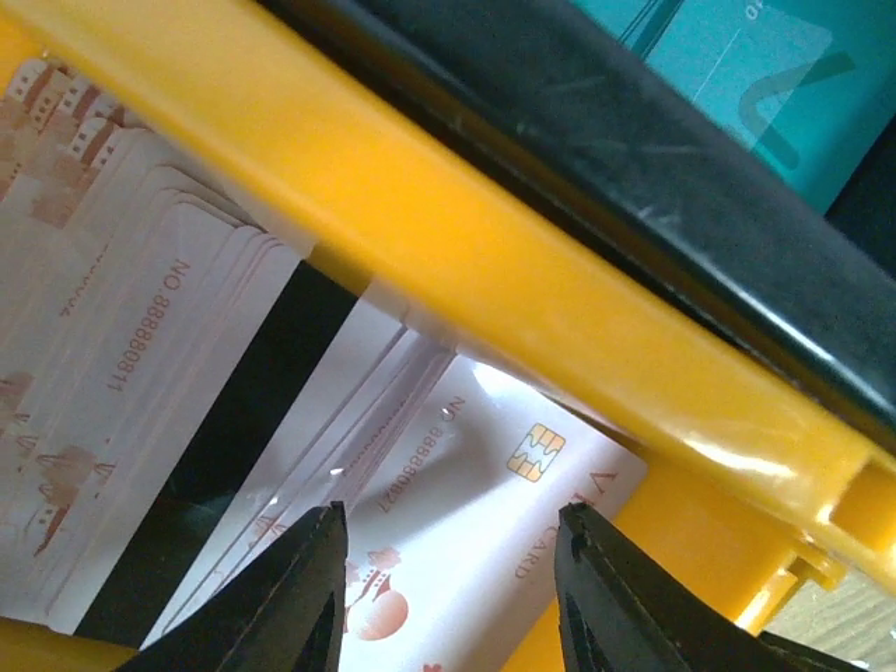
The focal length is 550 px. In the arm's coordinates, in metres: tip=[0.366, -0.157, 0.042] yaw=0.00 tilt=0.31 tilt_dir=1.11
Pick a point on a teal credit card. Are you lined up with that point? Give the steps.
Teal credit card: at (794, 76)
Spot straight below the gripper: (441, 507)
Error right in the picture ≈ 0.067 m
Error up in the picture ≈ 0.081 m
Picture right, in the arm's axes = (cos(yaw), sin(yaw)) = (cos(0.00), sin(0.00)) = (1.000, 0.000)
Picture up, in the arm's axes = (-sin(yaw), cos(yaw)) = (0.000, 1.000)
Move = error right × picture right + error up × picture up = 0.067 × (1.000, 0.000) + 0.081 × (0.000, 1.000) = (0.067, 0.081) m
Target = tip + move = (0.366, -0.157) + (0.067, 0.081) = (0.433, -0.076) m
Length of the move = √(0.067² + 0.081²) = 0.105 m
Lined up (within 0.02 m)? 0.105 ≥ 0.02, so no
